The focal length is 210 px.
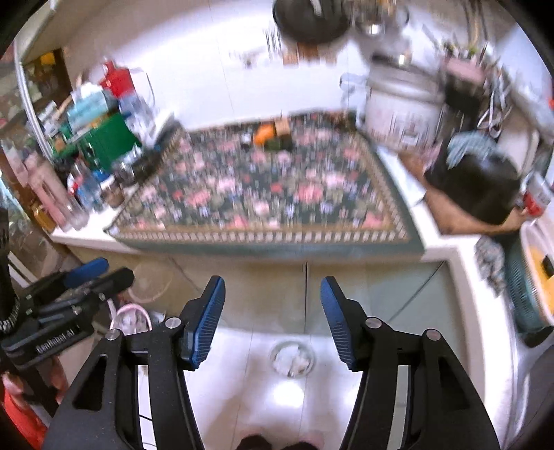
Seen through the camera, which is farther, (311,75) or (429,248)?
(311,75)

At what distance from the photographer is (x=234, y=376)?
823 mm

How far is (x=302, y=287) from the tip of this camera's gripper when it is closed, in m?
0.398

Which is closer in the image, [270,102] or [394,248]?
[394,248]

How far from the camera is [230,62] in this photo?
56.9cm

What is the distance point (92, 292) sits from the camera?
10.9cm

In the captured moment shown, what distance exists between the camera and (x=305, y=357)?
824 millimetres

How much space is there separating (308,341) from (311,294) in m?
0.516

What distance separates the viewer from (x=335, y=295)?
0.313 feet

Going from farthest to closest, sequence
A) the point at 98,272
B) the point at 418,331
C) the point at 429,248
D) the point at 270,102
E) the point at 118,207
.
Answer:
the point at 270,102 → the point at 118,207 → the point at 418,331 → the point at 429,248 → the point at 98,272

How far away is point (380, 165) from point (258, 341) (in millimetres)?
905

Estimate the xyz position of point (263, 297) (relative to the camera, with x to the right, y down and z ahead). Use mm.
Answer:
(-20, 195, 588)

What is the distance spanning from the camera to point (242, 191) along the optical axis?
482 mm

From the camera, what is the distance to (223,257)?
0.391 metres

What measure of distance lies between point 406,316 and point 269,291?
445 mm

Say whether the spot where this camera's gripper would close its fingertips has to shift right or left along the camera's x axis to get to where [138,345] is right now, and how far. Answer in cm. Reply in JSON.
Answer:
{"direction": "left", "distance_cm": 5.2}

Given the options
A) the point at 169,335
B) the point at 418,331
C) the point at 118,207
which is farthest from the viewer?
the point at 118,207

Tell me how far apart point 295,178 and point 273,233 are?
6.83 inches

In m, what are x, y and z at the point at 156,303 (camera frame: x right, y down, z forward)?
(-0.553, 0.363, 0.885)

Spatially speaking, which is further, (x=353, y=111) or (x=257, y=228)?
(x=353, y=111)

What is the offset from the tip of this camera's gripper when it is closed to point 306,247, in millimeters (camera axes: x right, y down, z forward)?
(60, -5, 226)

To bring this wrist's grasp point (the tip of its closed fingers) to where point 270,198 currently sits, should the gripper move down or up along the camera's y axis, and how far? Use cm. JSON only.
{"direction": "up", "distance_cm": 10.2}

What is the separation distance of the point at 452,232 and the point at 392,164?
0.846 ft

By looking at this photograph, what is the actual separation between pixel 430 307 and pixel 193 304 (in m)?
0.557

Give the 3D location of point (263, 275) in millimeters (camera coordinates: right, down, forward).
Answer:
(-16, 105, 478)

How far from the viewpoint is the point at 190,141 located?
74.0 centimetres

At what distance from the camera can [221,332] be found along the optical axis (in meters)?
0.984
